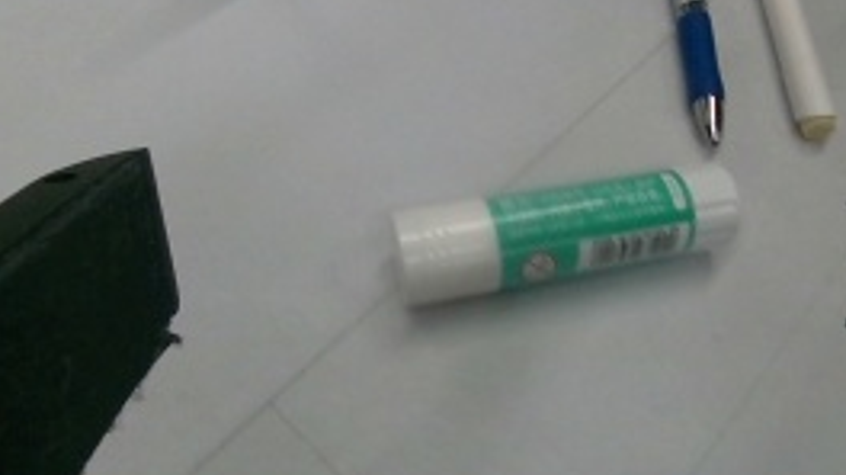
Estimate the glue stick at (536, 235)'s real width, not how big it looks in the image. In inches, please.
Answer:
0.9 in
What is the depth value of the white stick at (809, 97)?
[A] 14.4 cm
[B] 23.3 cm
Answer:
[B]
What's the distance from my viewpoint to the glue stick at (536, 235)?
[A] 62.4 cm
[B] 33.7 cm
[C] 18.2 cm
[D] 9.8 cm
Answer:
[C]
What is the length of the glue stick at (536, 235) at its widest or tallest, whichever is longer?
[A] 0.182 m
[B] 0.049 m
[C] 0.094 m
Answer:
[C]
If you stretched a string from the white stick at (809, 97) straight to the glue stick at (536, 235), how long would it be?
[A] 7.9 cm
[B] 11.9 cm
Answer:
[B]
